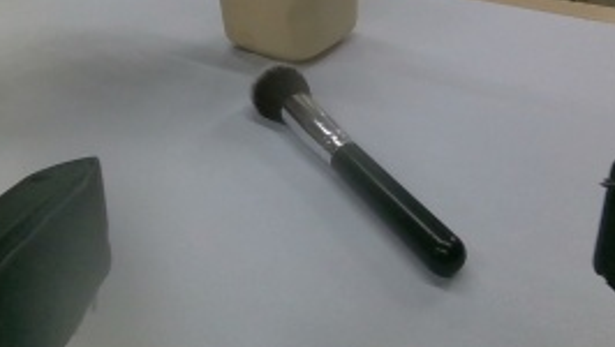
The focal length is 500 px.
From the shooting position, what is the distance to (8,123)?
303 millimetres

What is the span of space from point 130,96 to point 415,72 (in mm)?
188

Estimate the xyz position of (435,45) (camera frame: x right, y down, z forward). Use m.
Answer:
(0.094, -0.094, 0.364)

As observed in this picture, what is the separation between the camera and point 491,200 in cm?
23.4

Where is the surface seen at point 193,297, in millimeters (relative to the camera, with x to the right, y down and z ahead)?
(-44, 48, 198)

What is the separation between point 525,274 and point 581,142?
104 mm

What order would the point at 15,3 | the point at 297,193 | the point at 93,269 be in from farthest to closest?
1. the point at 15,3
2. the point at 297,193
3. the point at 93,269

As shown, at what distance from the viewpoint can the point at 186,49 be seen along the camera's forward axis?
376mm

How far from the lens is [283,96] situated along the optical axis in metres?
0.28

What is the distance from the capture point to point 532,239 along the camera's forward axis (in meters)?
0.21

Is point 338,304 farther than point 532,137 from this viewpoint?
No

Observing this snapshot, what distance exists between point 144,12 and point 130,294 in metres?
0.32

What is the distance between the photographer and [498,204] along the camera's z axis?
0.23 metres

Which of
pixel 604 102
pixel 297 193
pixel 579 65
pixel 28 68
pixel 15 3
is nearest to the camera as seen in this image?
pixel 297 193

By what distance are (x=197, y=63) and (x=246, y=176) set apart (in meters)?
0.14

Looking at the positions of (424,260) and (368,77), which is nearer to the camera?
(424,260)

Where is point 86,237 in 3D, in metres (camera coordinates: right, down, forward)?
(-0.036, 0.010, 0.081)

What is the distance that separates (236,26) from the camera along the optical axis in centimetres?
35.3

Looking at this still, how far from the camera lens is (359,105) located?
303mm

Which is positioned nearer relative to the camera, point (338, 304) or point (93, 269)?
point (93, 269)

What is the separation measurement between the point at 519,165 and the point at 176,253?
17.0cm

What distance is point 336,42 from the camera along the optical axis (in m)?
0.36

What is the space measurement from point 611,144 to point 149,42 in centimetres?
32.3
